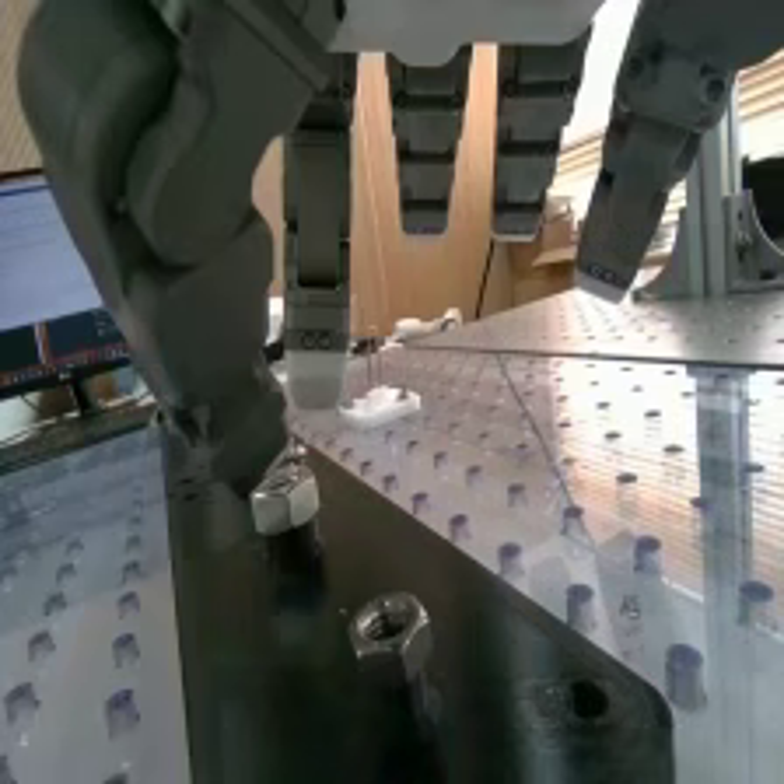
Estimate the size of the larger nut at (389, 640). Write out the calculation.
Actual size: about 1.2 cm
Edge pixels: (356, 647), (428, 633)
Size in pixels = sqrt((428 - 356)^2 + (647 - 633)^2) = 73 px
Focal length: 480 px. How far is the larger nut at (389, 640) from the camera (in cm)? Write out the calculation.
Distance = focal length * actual size / size in pixels = 480 * 1.2 / 73 = 7.9 cm
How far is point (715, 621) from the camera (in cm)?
9.6
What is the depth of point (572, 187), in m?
3.02
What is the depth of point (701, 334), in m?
0.30
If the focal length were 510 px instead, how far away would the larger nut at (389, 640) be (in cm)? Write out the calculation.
Distance = focal length * actual size / size in pixels = 510 * 1.2 / 73 = 8.4 cm
